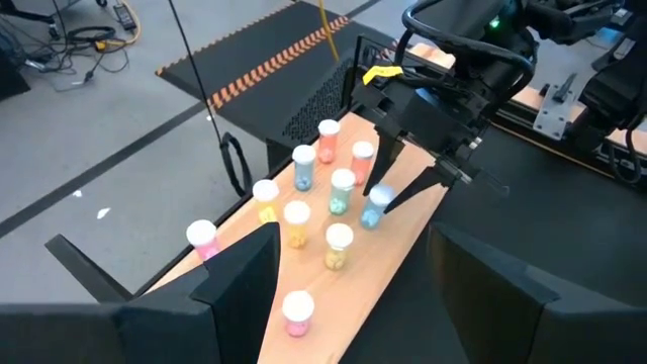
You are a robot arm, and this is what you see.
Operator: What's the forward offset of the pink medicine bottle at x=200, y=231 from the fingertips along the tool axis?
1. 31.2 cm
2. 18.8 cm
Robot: 2
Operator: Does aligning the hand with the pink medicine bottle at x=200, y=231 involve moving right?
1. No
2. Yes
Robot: 1
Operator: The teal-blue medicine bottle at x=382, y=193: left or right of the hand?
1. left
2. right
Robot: 2
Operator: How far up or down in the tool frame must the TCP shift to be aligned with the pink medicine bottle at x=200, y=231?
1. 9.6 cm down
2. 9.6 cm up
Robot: 1
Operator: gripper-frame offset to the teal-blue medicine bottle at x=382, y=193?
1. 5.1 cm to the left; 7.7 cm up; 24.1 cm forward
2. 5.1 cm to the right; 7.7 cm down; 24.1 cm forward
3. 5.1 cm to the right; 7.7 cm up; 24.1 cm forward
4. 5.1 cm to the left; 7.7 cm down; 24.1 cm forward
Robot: 2
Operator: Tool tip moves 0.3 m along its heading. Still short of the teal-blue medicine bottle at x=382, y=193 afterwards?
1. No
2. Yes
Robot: 1
